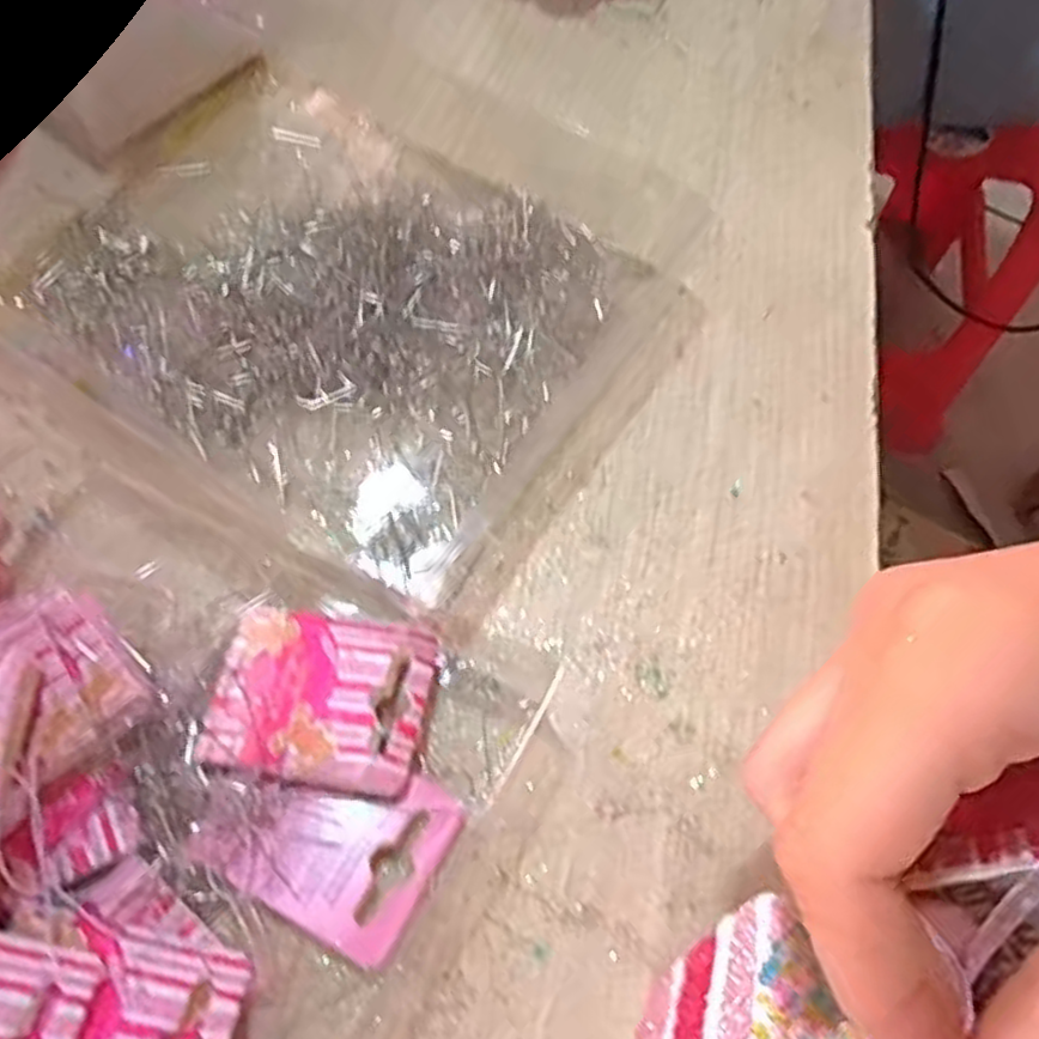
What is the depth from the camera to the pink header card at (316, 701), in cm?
22.7
